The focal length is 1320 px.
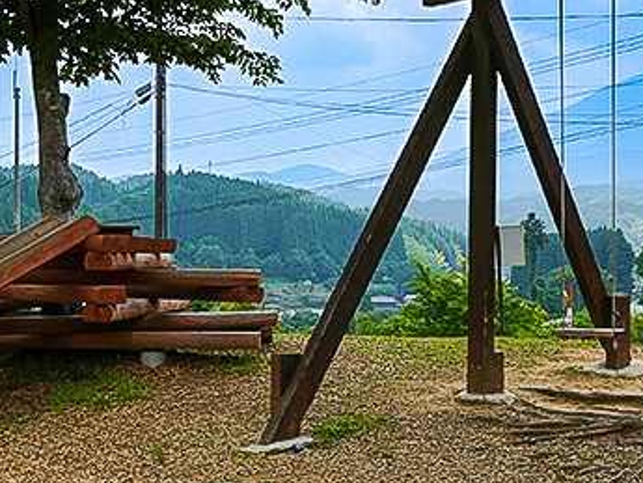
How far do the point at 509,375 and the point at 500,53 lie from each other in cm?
329

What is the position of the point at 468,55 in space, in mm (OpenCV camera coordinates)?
(1167, -1478, 10440)

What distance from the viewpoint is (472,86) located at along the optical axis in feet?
34.3

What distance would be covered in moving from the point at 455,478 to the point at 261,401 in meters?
3.05

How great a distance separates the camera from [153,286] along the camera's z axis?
11.9 meters

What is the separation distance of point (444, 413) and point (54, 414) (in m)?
3.28

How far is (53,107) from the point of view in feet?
43.9

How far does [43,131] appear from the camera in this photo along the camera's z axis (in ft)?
44.2

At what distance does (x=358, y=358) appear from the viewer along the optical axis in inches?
534

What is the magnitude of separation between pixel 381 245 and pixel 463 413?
1496 mm

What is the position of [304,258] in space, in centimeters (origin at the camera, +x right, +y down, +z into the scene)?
(-93, 90, 7291)

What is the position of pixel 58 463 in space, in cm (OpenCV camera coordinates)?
(-184, 155, 937)

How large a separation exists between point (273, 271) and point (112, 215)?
9606mm

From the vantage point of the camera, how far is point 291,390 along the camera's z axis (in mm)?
9298

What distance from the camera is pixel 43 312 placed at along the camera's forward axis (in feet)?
42.9

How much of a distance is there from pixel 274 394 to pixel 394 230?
1553 millimetres

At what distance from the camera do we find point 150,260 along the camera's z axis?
1212 centimetres

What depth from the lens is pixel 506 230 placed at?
14.2 m
